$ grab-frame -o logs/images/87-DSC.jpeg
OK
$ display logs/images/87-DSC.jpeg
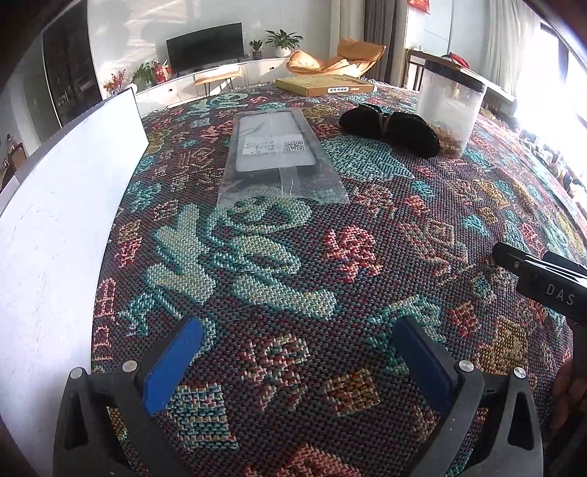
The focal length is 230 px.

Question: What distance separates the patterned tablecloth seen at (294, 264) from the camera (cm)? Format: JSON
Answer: {"value_cm": 13.5}

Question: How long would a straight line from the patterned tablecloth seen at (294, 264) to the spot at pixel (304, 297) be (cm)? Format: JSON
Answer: {"value_cm": 2.2}

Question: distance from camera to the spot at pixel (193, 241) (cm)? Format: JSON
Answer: {"value_cm": 14.4}

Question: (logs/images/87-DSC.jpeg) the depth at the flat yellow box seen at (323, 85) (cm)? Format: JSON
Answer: {"value_cm": 34.2}

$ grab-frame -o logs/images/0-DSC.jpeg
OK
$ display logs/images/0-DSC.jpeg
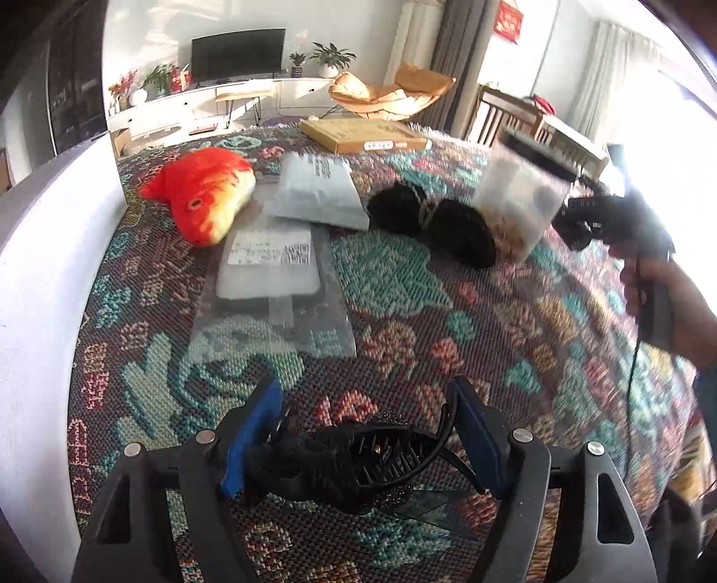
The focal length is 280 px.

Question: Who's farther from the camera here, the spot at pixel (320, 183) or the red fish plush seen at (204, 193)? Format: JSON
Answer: {"value": "spot at pixel (320, 183)"}

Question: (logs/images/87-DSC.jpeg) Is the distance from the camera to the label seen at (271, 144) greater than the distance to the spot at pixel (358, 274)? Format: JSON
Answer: {"value": true}

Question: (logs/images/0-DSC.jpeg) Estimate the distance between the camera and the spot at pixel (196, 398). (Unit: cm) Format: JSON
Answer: {"value_cm": 13.0}

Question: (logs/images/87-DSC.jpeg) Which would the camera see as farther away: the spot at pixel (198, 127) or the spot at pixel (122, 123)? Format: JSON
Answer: {"value": "spot at pixel (198, 127)"}

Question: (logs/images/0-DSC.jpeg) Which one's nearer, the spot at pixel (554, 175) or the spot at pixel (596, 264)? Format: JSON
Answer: {"value": "spot at pixel (554, 175)"}

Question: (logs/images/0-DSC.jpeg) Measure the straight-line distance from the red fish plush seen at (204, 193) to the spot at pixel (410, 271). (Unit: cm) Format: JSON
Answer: {"value_cm": 17.3}

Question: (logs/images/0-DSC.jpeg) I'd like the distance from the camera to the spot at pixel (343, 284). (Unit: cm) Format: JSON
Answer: {"value_cm": 20.0}

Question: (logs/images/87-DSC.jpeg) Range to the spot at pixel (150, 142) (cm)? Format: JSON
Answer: {"value_cm": 26.3}

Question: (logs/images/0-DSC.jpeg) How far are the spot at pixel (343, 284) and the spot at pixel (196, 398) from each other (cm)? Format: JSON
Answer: {"value_cm": 12.6}

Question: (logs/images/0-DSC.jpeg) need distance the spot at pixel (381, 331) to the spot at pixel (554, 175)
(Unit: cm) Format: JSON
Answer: {"value_cm": 18.9}

